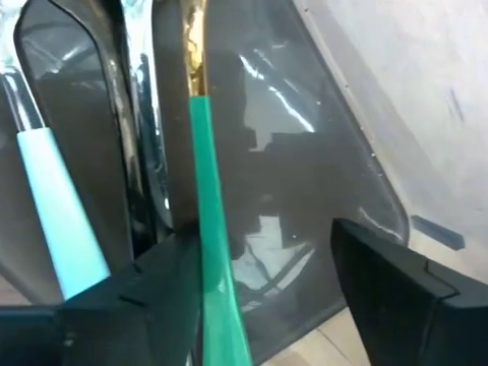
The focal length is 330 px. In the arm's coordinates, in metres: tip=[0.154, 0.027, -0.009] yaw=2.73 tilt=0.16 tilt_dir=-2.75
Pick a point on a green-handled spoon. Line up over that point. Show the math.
Green-handled spoon: pixel (227, 350)
Going straight down, the gripper lands at: (274, 233)
Offset right in the picture ≈ -0.017 m
Offset up in the picture ≈ -0.034 m
Picture right, in the arm's axes = (cos(yaw), sin(yaw)) = (cos(2.73), sin(2.73)) = (-0.916, 0.400)
Picture up, in the arm's axes = (-sin(yaw), cos(yaw)) = (-0.400, -0.916)
Move = offset right × picture right + offset up × picture up = -0.017 × (-0.916, 0.400) + (-0.034) × (-0.400, -0.916) = (0.029, 0.024) m
New position = tip + move = (0.154, 0.027) + (0.029, 0.024) = (0.183, 0.051) m
Distance to move = √(0.029² + 0.024²) = 0.038 m
Lined up to begin with (within 0.02 m)? 0.038 ≥ 0.02, so no
